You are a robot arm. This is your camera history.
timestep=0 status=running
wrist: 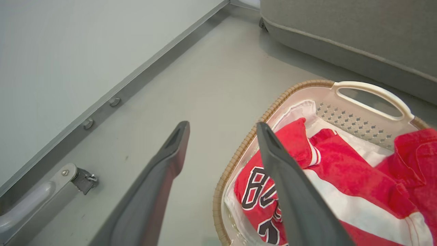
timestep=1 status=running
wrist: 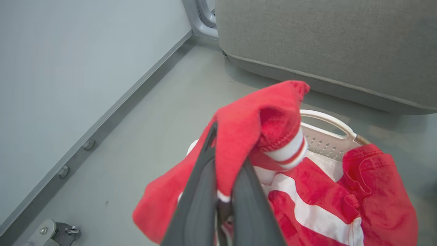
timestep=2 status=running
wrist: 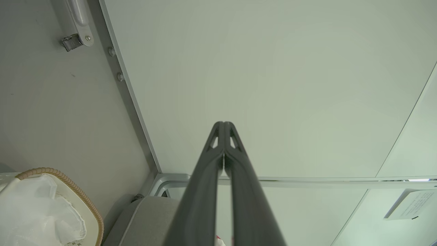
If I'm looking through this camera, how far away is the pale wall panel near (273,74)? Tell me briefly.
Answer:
Close to 548 mm.
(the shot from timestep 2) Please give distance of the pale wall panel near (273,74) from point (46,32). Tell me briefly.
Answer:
About 636 mm.
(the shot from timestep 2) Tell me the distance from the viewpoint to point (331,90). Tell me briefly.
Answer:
I'd estimate 543 mm.
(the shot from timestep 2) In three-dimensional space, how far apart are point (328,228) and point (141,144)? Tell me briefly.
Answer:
Looks like 1206 mm.
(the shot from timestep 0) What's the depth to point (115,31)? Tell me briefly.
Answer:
I'd estimate 375 mm.
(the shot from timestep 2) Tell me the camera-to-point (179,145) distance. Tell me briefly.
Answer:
Looks like 766 mm.
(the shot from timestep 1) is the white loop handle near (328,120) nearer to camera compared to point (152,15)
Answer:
Yes
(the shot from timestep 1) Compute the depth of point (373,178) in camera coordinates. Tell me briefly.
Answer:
It's about 214 mm away.
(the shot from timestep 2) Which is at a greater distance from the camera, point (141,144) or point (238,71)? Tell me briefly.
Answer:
That would be point (141,144).
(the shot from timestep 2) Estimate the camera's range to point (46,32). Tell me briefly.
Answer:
It's 393 mm away.
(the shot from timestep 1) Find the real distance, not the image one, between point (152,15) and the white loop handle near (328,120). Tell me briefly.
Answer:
Around 511 mm.
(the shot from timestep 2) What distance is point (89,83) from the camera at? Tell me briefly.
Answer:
Close to 530 mm.
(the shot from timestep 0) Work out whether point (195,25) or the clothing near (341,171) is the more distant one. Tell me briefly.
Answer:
Point (195,25).
